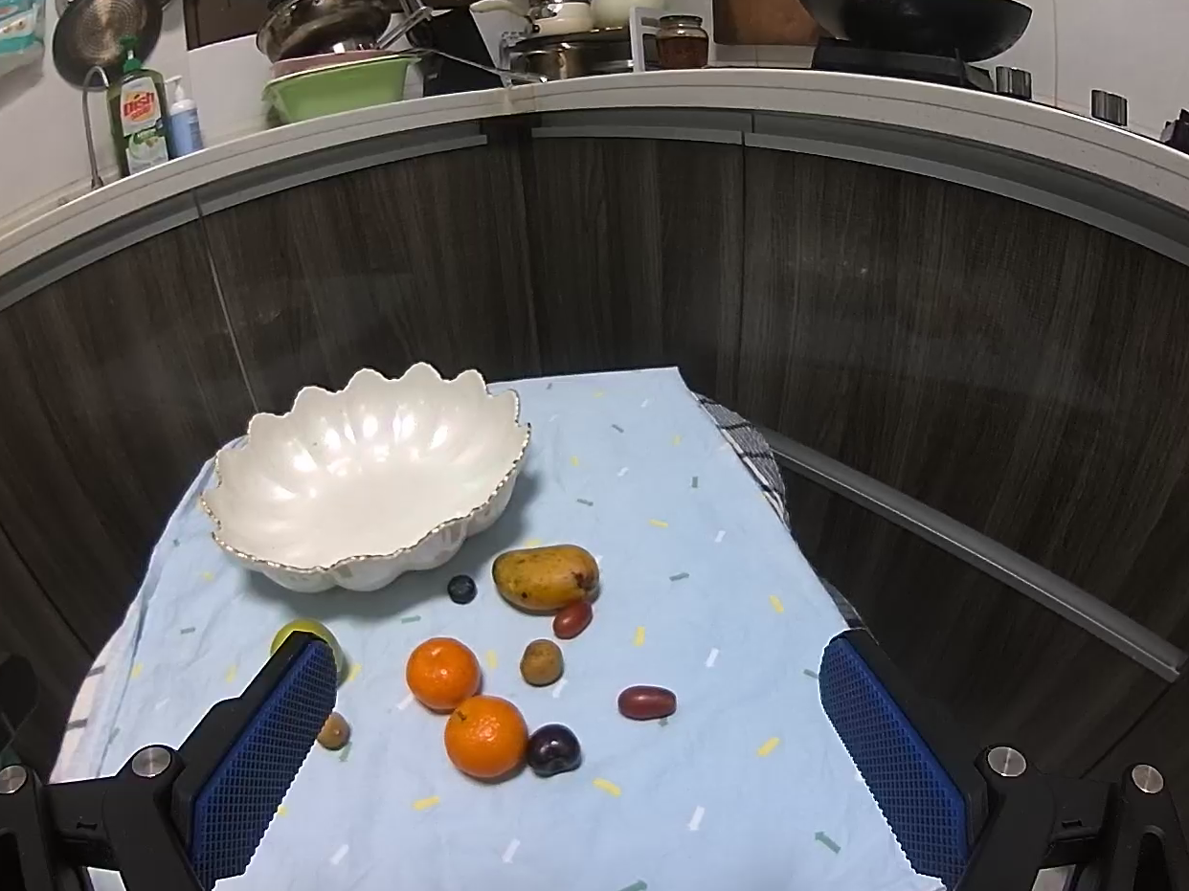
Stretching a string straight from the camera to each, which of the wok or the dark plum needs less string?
The dark plum.
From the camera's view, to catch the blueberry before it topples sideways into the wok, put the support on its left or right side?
Right.
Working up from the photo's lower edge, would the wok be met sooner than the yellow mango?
No.
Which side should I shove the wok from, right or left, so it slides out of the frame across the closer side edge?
Left.
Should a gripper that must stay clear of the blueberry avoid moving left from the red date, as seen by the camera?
Yes.
